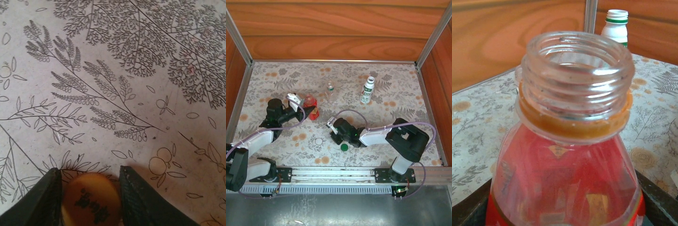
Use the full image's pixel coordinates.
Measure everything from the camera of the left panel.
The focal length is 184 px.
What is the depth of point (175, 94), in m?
0.112
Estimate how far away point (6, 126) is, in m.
0.105
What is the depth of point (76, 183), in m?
0.091
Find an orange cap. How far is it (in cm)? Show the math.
Pixel: (91, 203)
Edge pixels: (62, 199), (120, 199)
Span in pixels = 120 - 62 = 58 px
Real span ≈ 2.8 cm
Depth = focal length * real span / span in pixels = 184 * 2.8 / 58 = 8.9 cm
